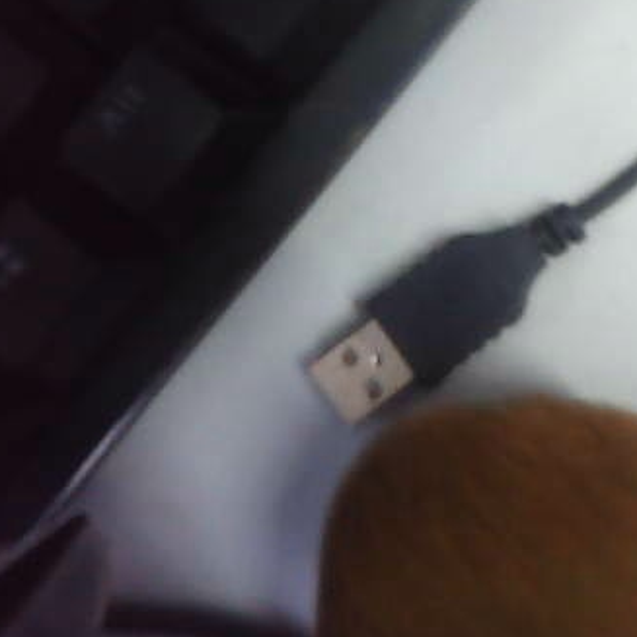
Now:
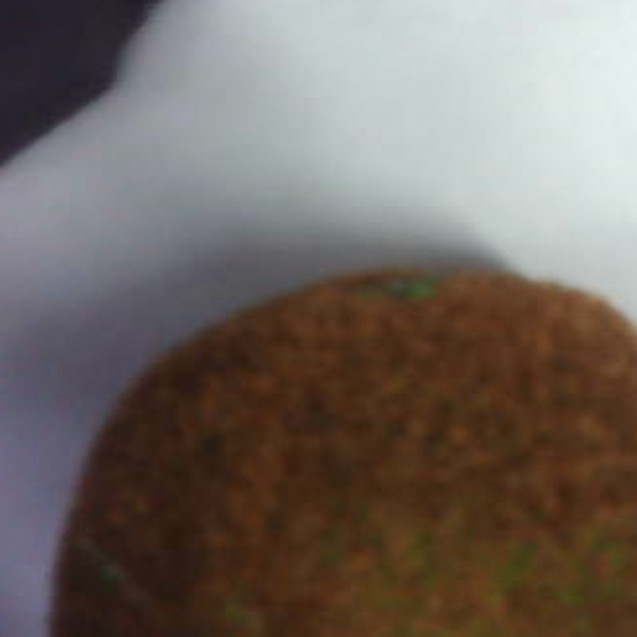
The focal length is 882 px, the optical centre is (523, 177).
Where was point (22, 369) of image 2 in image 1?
hidden
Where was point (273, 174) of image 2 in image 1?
[629, 376]
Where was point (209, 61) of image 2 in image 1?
[585, 296]
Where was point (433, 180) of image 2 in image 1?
out of view
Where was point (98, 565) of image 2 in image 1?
on the gripper
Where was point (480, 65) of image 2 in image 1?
out of view
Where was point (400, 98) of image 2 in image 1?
out of view
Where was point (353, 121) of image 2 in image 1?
out of view
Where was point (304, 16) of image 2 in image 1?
out of view
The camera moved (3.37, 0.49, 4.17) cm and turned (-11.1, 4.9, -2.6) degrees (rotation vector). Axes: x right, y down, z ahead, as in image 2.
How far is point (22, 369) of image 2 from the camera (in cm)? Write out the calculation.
Match in image 1: hidden, so can't triangulate
Depth: about 10.7 cm
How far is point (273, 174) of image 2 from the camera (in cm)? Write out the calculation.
Match in image 1: (629, 376)
Lens distortion: small
Without the rotation = (629, 376) rotated by (11.1, -4.9, 2.6) degrees = (546, 204)
Shift in x = 546 - 273 = 273 px
Pixels from centre = 546 - 523 = 23 px
Depth = (focal length * move right - pixels from centre * move ahead) / shift = (882 * 3.37 - 23 * 4.17) / 273 = (2972.34 - 95.91) / 273 = 2876.43 / 273 = 10.5 cm
